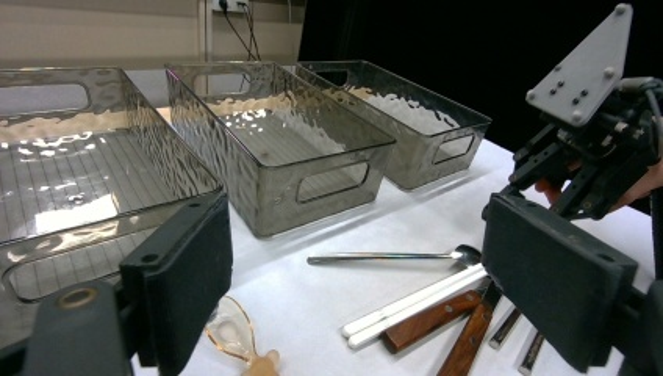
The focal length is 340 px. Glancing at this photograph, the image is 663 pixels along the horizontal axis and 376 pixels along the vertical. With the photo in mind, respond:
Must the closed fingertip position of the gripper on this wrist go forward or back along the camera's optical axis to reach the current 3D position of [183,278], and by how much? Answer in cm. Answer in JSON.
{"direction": "back", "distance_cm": 4.5}

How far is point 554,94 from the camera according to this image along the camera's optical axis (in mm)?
259

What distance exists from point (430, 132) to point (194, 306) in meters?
0.509

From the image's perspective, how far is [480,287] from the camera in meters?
0.299

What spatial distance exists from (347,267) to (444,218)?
0.147m

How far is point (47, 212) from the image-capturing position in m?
0.280

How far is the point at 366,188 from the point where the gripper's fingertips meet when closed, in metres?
0.247

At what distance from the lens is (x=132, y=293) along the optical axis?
6.3 centimetres

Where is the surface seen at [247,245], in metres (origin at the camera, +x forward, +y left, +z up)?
(0.295, 0.073, -0.049)

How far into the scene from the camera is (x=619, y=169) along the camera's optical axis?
24.8cm

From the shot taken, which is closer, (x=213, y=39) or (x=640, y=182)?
(x=640, y=182)

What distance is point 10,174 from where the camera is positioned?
12.18 inches

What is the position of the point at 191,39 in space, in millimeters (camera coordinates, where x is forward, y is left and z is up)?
(1123, 465, 493)

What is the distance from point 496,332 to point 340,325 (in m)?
0.122

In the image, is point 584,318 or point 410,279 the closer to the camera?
point 584,318

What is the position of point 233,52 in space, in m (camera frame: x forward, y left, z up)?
(1.229, 0.355, 0.493)

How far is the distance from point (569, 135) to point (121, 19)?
115.4 cm

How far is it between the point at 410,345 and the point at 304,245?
0.121 metres

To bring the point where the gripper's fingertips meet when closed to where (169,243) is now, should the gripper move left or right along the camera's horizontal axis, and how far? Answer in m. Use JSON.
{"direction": "left", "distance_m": 0.042}

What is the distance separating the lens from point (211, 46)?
1.171m

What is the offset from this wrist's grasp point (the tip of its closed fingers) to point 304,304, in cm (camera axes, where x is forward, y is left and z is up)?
(14.2, 3.0, -8.0)

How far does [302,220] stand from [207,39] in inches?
41.61

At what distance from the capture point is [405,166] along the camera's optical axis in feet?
1.319

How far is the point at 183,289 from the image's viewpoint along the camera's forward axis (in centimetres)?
6.9

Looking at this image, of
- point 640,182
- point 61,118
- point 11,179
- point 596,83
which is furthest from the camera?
point 61,118

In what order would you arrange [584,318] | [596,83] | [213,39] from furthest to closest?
[213,39]
[596,83]
[584,318]
